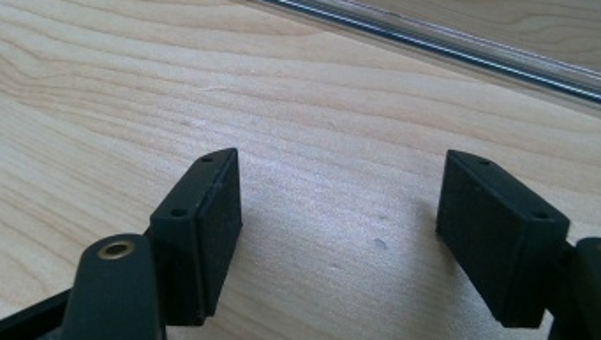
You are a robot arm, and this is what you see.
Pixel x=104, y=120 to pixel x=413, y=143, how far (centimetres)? approximately 10 cm
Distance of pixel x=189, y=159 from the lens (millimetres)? approximately 117 mm
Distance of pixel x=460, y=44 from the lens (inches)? approximately 5 in
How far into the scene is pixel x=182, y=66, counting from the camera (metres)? approximately 0.14 m
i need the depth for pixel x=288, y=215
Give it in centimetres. approximately 11 cm
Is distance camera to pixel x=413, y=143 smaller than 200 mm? yes
